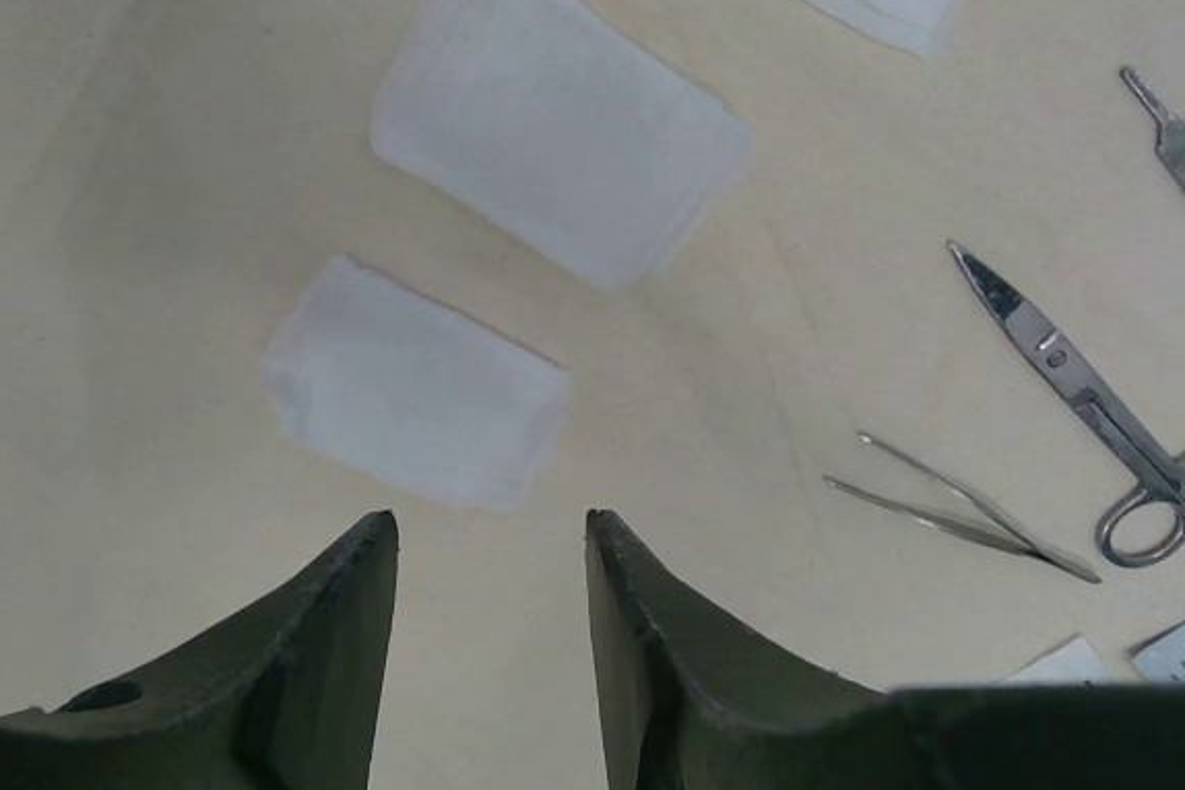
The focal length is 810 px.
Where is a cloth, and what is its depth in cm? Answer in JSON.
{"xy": [521, 106], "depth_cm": 17.2}
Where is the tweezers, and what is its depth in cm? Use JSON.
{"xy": [1027, 547], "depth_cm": 24.0}
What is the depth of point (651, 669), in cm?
8.0
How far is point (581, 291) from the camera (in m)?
0.193
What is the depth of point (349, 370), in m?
0.197
